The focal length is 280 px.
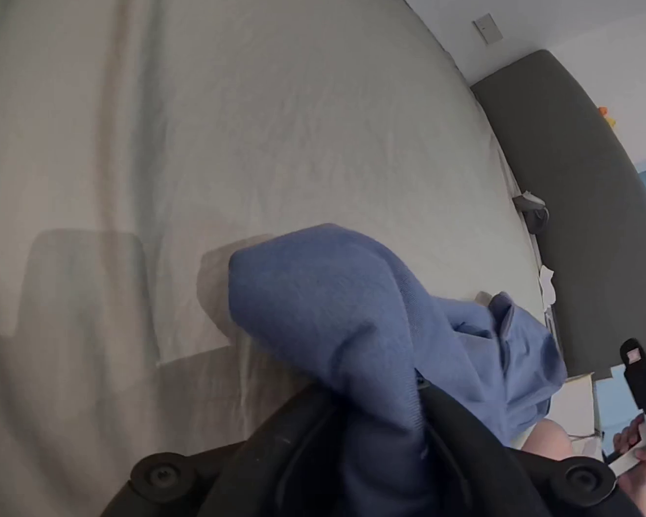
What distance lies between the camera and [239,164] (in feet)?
0.399

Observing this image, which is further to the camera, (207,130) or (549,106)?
(549,106)

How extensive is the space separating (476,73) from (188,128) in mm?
1590

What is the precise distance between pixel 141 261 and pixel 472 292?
0.284 meters

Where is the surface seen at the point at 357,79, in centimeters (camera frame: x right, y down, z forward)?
(2.6, -17.0, 22.9)

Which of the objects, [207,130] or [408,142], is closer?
[207,130]

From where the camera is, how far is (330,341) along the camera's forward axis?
0.086m

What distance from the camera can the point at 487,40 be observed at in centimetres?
90.8

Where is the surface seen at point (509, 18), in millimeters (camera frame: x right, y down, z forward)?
(803, -1136, 758)

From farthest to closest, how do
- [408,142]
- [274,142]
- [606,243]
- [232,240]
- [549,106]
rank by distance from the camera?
1. [549,106]
2. [606,243]
3. [408,142]
4. [274,142]
5. [232,240]

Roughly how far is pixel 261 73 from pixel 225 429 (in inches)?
7.15

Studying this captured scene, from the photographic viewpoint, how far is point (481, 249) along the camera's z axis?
0.323 metres

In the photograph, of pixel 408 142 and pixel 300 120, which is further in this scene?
pixel 408 142

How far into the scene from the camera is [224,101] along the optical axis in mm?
124

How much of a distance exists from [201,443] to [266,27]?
24.6 centimetres

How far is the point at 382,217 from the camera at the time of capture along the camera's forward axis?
0.188 m

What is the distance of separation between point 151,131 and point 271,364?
105 millimetres

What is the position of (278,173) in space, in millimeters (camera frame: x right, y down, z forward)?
(-24, -42, 136)

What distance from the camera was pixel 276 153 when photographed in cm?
13.8

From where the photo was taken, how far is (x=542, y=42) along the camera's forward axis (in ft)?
2.634

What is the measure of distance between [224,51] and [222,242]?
11.6 cm

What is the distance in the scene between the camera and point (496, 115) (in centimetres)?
100.7

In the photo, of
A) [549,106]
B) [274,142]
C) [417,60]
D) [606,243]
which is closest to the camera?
[274,142]
